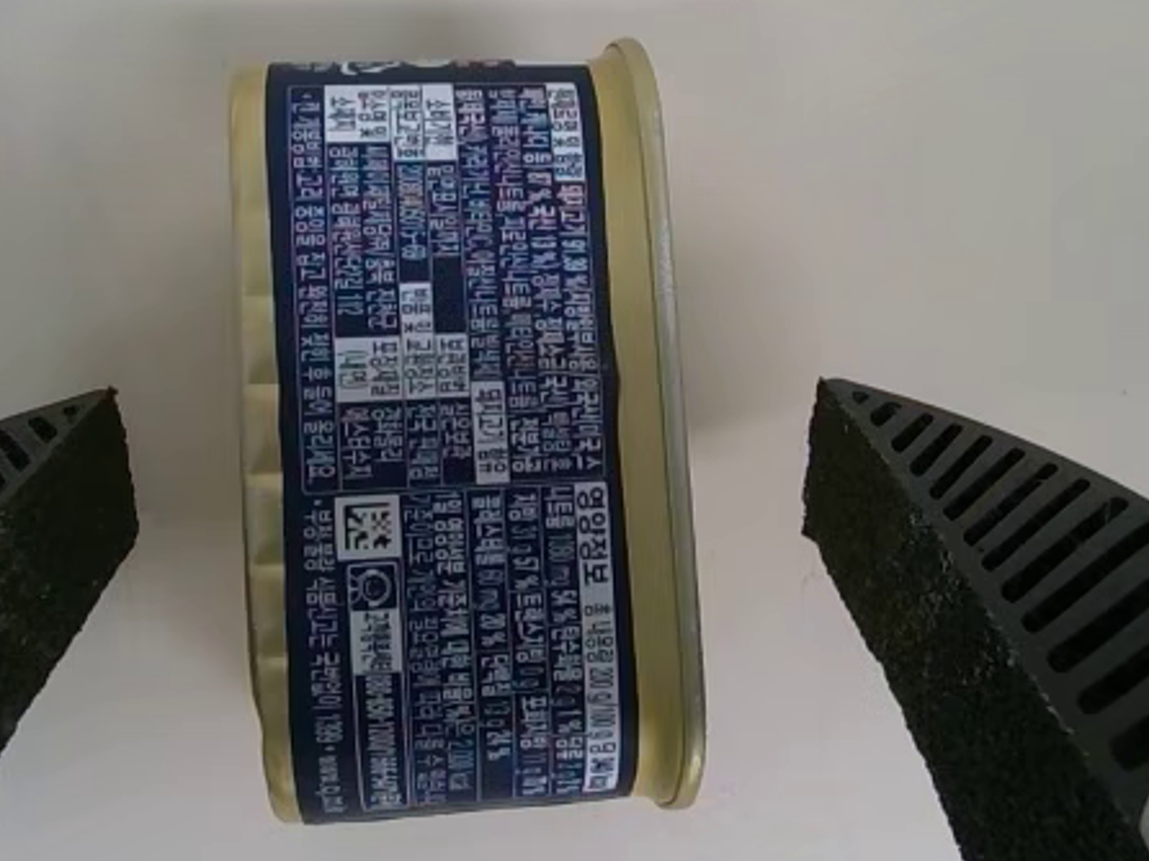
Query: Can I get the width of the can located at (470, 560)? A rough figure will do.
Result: I'd say 5 cm.
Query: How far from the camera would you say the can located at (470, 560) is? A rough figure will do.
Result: The depth is 11 cm.
